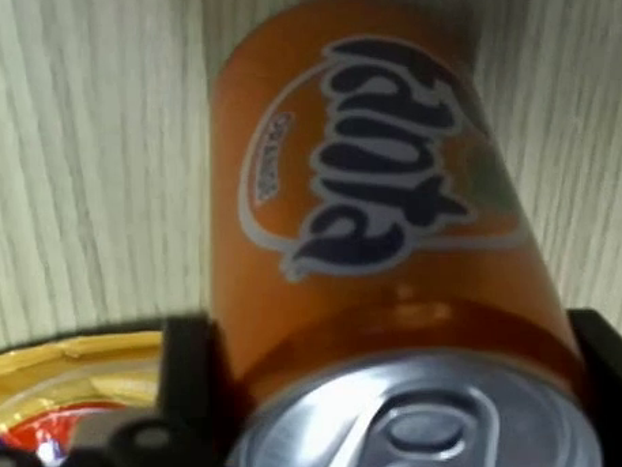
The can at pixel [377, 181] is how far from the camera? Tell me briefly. The camera is separated from the can at pixel [377, 181] by 158 millimetres.
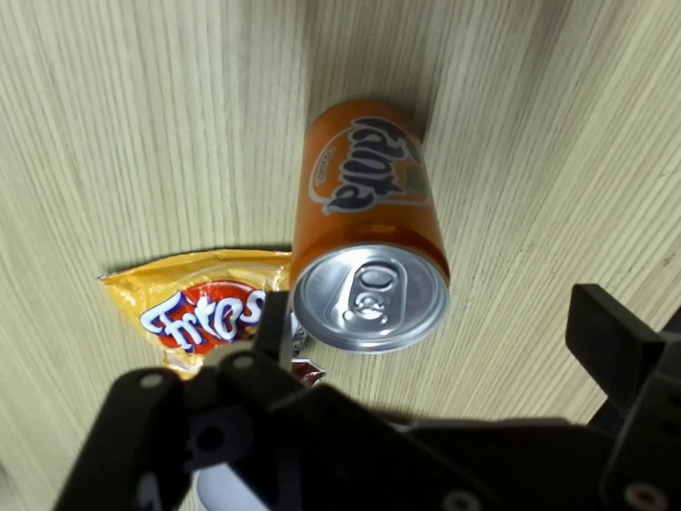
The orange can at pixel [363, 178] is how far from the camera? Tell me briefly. The camera is separated from the orange can at pixel [363, 178] by 190 millimetres.
